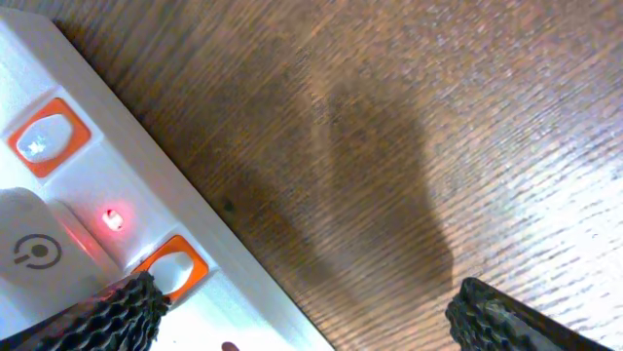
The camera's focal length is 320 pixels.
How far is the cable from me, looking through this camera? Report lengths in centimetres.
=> No cable in view, so I can't say.
At what distance from the camera does the lit red lamp appear? Report lengths in centimetres.
=> roughly 9.6 centimetres
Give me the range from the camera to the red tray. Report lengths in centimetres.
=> I don't see a red tray.
Compute the norm of the vector from the point at (x=41, y=100) to the point at (x=213, y=46). Report lengths in centimetres.
=> roughly 5.3 centimetres
Would you say the point at (x=38, y=53) lies more than 7 centimetres from where the camera is? Answer yes or no.
=> yes
